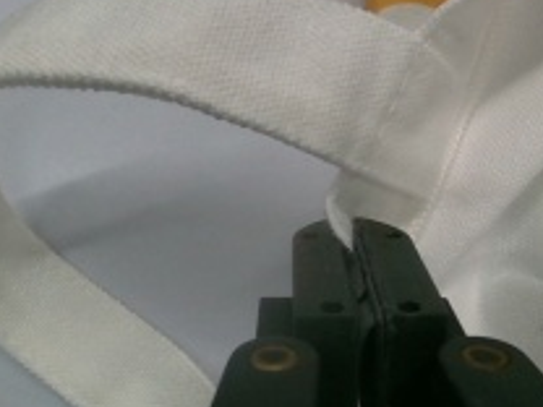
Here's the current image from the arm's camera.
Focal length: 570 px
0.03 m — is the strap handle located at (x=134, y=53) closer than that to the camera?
No.
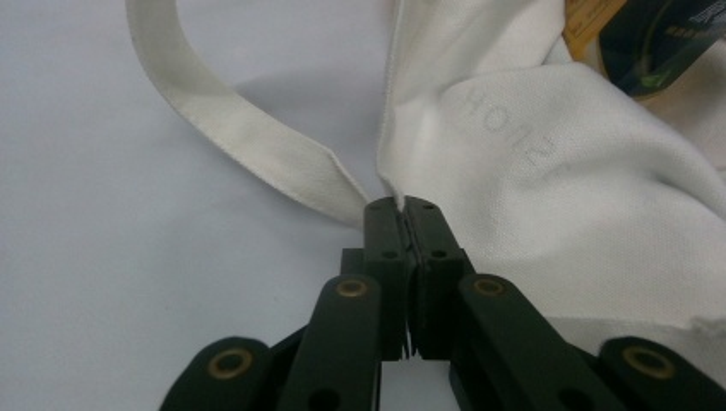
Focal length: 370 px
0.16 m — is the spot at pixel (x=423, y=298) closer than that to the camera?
Yes.
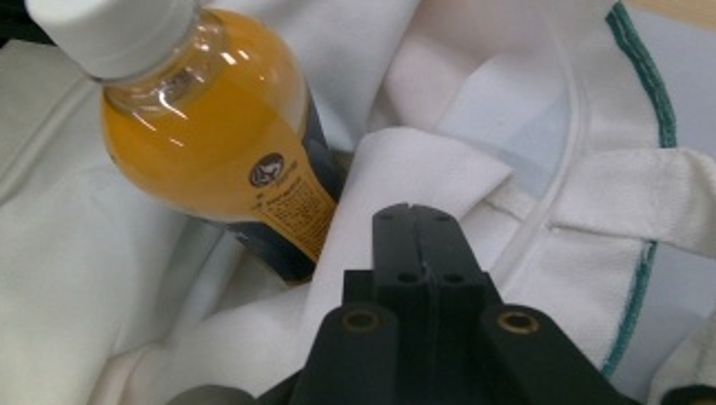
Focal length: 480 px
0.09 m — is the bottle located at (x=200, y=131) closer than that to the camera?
No.
